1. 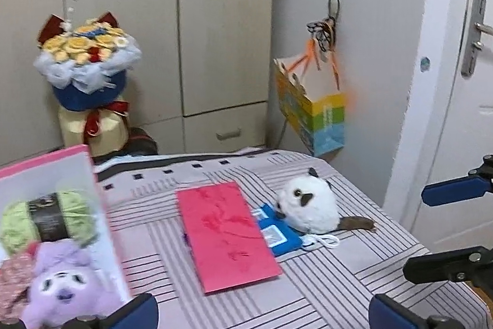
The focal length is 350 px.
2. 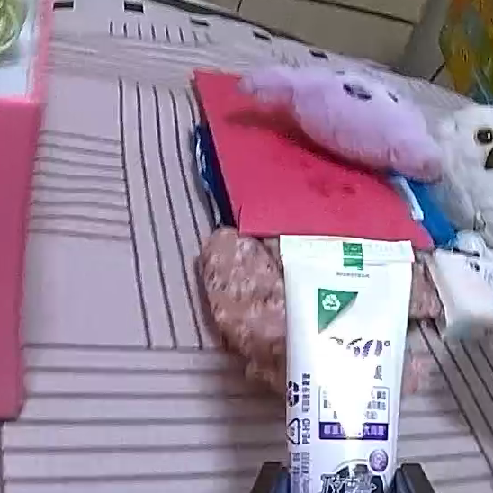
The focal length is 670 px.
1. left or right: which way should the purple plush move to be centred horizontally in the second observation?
left
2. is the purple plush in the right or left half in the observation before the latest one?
left
